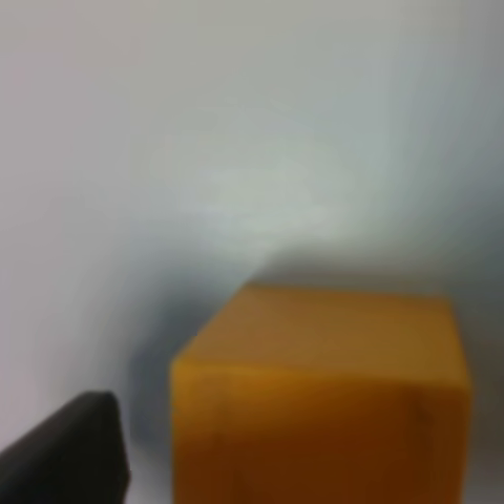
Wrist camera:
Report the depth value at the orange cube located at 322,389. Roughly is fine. 0.09 m
